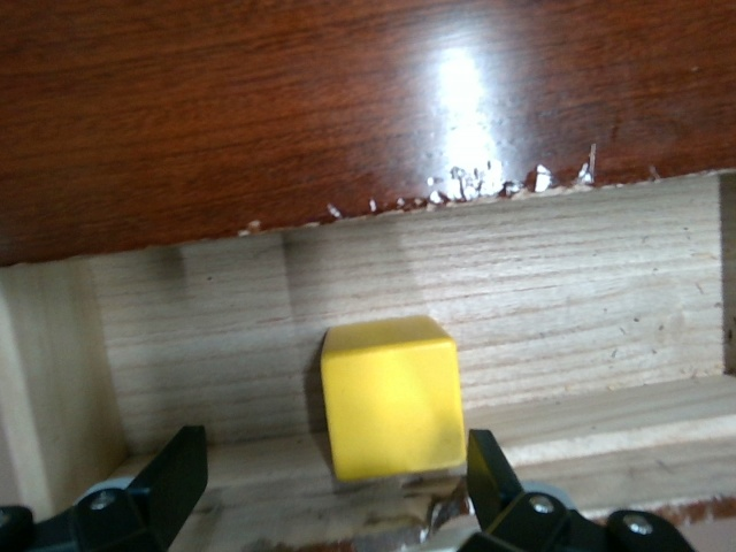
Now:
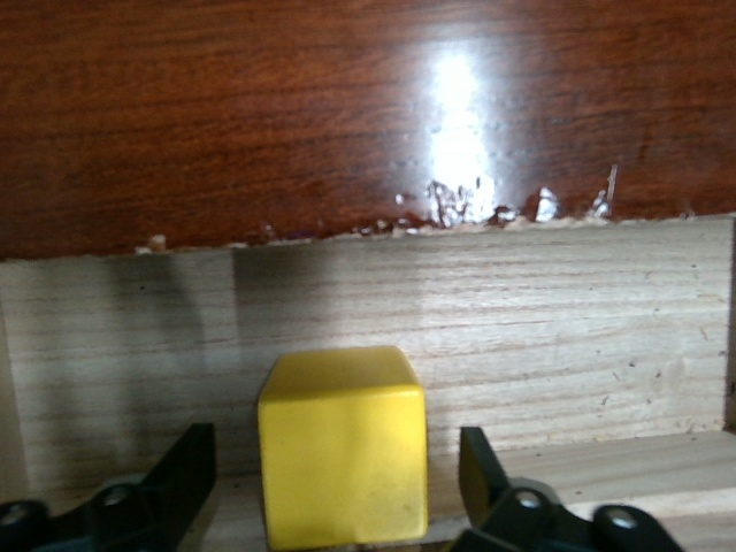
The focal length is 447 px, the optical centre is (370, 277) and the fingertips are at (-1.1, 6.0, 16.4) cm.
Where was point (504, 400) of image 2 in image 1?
[524, 357]
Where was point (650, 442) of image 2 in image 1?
[657, 387]
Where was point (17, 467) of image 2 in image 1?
[117, 435]
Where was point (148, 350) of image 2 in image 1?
[218, 331]
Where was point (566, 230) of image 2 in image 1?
[561, 198]
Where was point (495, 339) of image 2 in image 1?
[512, 304]
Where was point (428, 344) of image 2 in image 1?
[455, 312]
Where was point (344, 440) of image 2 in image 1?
[392, 386]
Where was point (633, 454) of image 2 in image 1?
[641, 397]
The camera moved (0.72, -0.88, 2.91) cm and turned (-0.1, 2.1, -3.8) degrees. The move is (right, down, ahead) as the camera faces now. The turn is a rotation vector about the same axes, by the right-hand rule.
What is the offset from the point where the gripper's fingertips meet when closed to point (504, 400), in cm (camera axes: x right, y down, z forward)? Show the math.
Same point in image 1: (524, 357)
Lens distortion: small
Without the rotation = (524, 357) rotated by (0.1, -2.1, 3.8) degrees = (500, 365)
Parallax in y = 365 - 400 = -35 px
Pixels from centre = 365 - 277 = 88 px
Depth = (focal length * move down - pixels from centre * move ahead) / parallax = (447 * (-0.88) - 88 * 2.91) / (-35) = (-393.36 - 256.08) / (-35) = -649.44 / (-35) = 18.6 cm
Right of the camera = (x - centre x) * depth / focal length = (504 - 370) * 18.6 / 447 = 5.6 cm
Down from the camera = (y - centre y) * depth / focal length = (400 - 277) * 18.6 / 447 = 5.1 cm
Offset = (right, down, depth) - fingertips = (5.6, 5.1, 18.6) - (-1.1, 6.0, 16.4) = (6.7, -0.9, 2.2) cm
Would closing now pinch that exact spot? no
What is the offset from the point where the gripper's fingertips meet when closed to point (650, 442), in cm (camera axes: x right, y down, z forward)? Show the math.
Same point in image 1: (657, 387)
Lens distortion: small
Without the rotation = (657, 387) rotated by (0.1, -2.1, 3.8) degrees = (627, 402)
Parallax in y = 402 - 442 = -40 px
Pixels from centre = 402 - 277 = 125 px
Depth = (focal length * move down - pixels from centre * move ahead) / parallax = (447 * (-0.88) - 125 * 2.91) / (-40) = (-393.36 - 363.75) / (-40) = -757.11 / (-40) = 18.9 cm
Right of the camera ≈ 12.0 cm
Down from the camera ≈ 7.1 cm
Offset = (right, down, depth) - fingertips = (12.0, 7.1, 18.9) - (-1.1, 6.0, 16.4) = (13.1, 1.1, 2.5) cm
Would closing now pinch that exact spot? no
